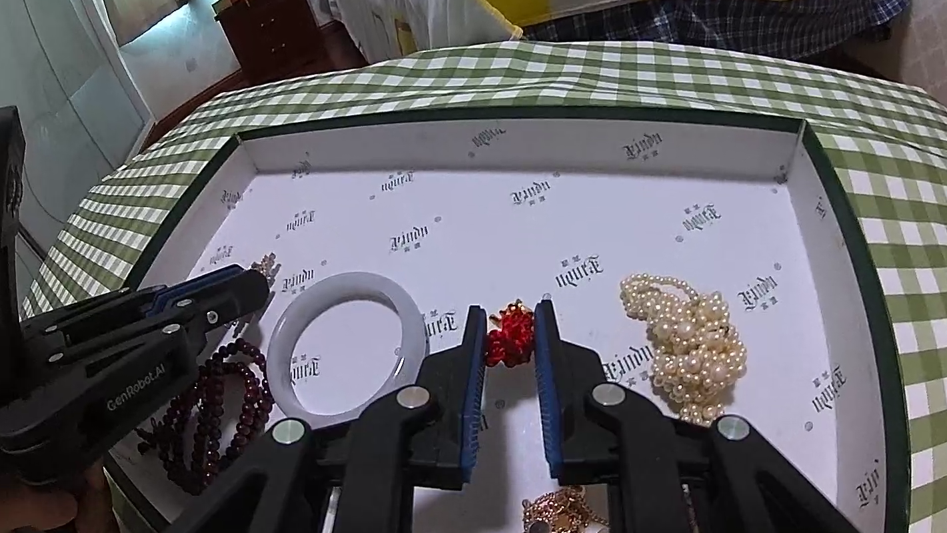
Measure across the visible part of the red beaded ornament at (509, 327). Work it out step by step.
Real size ≈ 1.9 cm
Opposite edges: (509, 305), (509, 367)
Size in pixels = 367 − 305 = 62 px
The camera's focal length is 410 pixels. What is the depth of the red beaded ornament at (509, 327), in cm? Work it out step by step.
Distance = focal length × real size ÷ size in pixels = 410 × 1.9 ÷ 62 = 12.6 cm
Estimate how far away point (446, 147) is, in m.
0.201
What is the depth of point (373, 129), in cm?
20.2
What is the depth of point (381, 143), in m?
0.207
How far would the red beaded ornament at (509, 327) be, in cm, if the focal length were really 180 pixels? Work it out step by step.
Distance = focal length × real size ÷ size in pixels = 180 × 1.9 ÷ 62 = 5.5 cm
